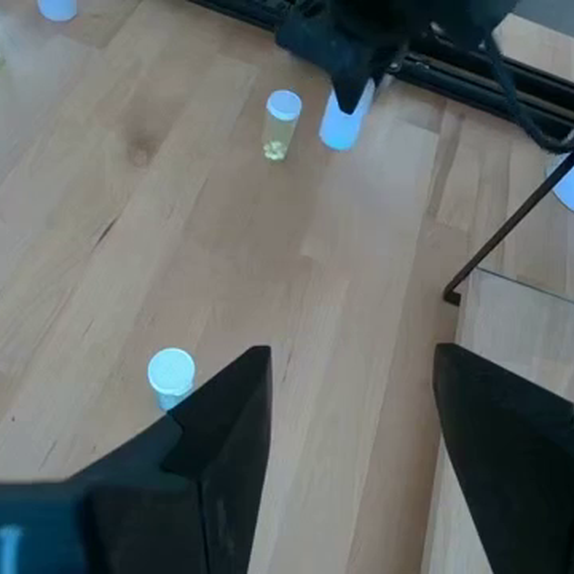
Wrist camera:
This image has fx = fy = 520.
Give the lateral move that would center the gripper on the cap at (172, 365). Report lengths in meters. Return JSON. Positive means right.
=> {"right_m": -0.091}
How far must the jaws travel forward to reach the level of the cap at (172, 365) (meters)? Return JSON.
=> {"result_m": 0.167}
